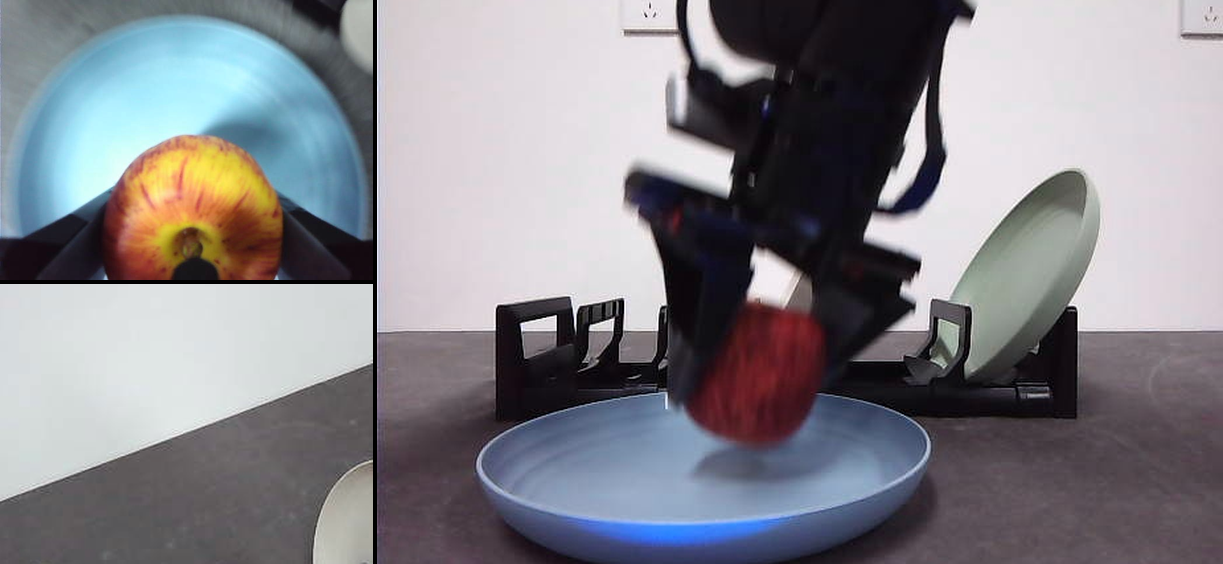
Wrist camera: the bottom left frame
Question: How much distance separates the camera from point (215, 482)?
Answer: 844 mm

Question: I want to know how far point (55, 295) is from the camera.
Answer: 810 mm

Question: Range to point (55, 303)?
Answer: 814 mm

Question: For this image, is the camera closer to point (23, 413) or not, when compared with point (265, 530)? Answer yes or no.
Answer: No

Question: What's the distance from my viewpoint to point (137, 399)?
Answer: 914 mm

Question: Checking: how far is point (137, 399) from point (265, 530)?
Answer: 289 mm

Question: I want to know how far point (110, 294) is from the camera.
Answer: 832 mm

